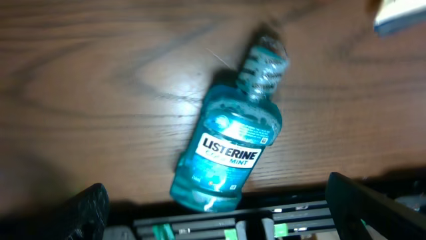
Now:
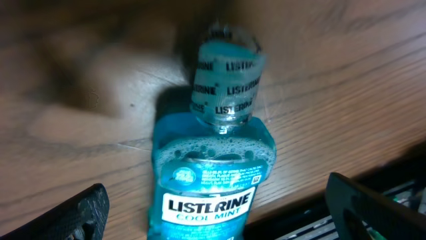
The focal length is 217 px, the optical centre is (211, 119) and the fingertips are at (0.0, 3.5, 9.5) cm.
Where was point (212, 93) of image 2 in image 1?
[253, 74]
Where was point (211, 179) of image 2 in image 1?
[237, 128]
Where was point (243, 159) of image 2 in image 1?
[259, 121]
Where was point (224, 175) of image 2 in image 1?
[245, 128]
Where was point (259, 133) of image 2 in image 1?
[273, 110]
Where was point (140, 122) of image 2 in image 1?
[200, 86]
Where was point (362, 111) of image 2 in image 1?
[353, 126]
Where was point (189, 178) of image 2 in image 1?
[223, 124]
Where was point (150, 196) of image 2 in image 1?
[187, 142]
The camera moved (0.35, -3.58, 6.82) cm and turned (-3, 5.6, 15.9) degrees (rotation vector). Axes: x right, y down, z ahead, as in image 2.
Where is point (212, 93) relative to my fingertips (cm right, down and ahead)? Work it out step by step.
Same point in image 1: (253, 74)
Lens distortion: small
Without the rotation = (253, 74) rotated by (3, -5.6, -15.9) degrees = (217, 56)
Parallax in y = 56 − 93 = -37 px
Pixels from centre = 56 − 119 = -63 px
Depth = (focal length × move down − pixels from centre × move ahead) / parallax = (217 × (-3.58) − (-63) × 6.82) / (-37) = (-776.86 − (-429.66)) / (-37) = -347.2 / (-37) = 9.4 cm
Right of the camera = (x − centre x) × depth / focal length = (212 − 211) × 9.4 / 217 = 0.0 cm
Down from the camera = (y − centre y) × depth / focal length = (93 − 119) × 9.4 / 217 = -1.1 cm
From the fingertips = (right, down, depth) − fingertips = (0.0, -1.1, 9.4) − (0.0, 3.5, 9.5) = (0.0, -4.6, -0.1) cm
Between the fingers? no
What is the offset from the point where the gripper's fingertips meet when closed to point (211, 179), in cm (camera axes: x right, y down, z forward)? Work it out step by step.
Same point in image 1: (237, 128)
Lens distortion: small
Without the rotation = (237, 128) rotated by (3, -5.6, -15.9) degrees = (216, 112)
Parallax in y = 112 − 179 = -67 px
Pixels from centre = 112 − 119 = -7 px
Depth = (focal length × move down − pixels from centre × move ahead) / parallax = (217 × (-3.58) − (-7) × 6.82) / (-67) = (-776.86 − (-47.74)) / (-67) = -729.12 / (-67) = 10.9 cm
Right of the camera = (x − centre x) × depth / focal length = (211 − 211) × 10.9 / 217 = 0.0 cm
Down from the camera = (y − centre y) × depth / focal length = (179 − 119) × 10.9 / 217 = 3.0 cm
From the fingertips = (right, down, depth) − fingertips = (0.0, 3.0, 10.9) − (0.0, 3.5, 9.5) = (0.0, -0.5, 1.4) cm
Between the fingers? maybe
